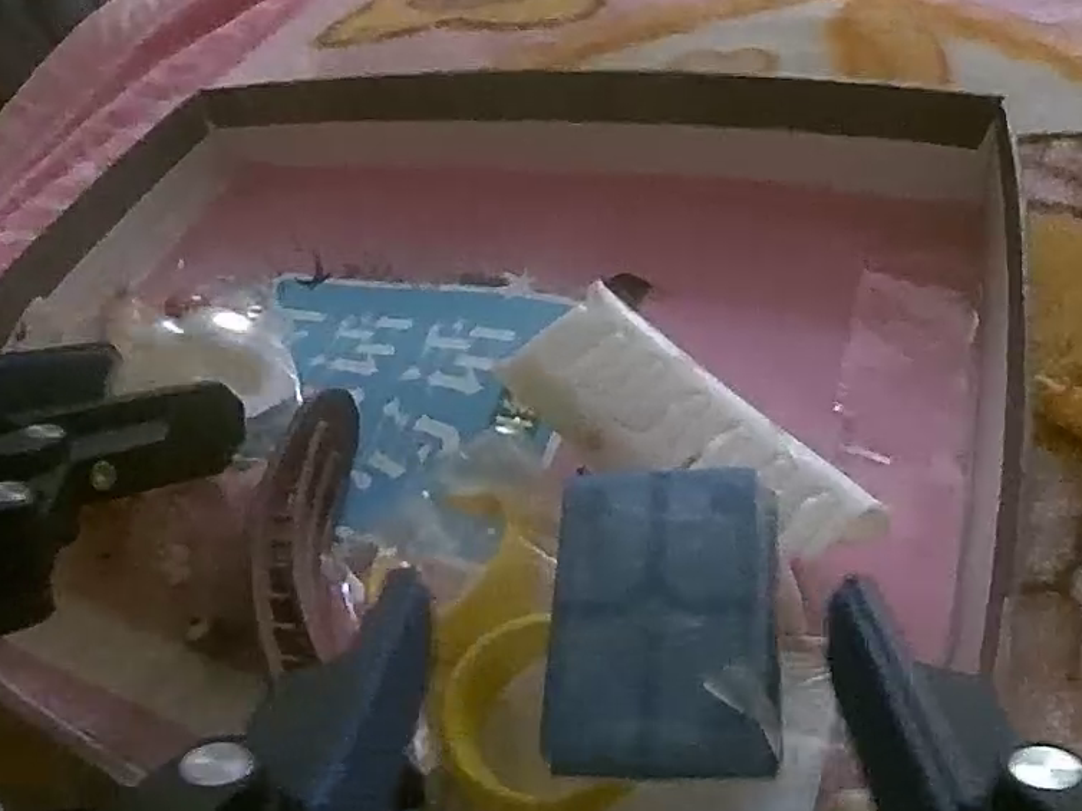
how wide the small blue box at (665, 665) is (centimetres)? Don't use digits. Three centimetres
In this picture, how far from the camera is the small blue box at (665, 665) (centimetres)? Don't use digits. Eleven centimetres
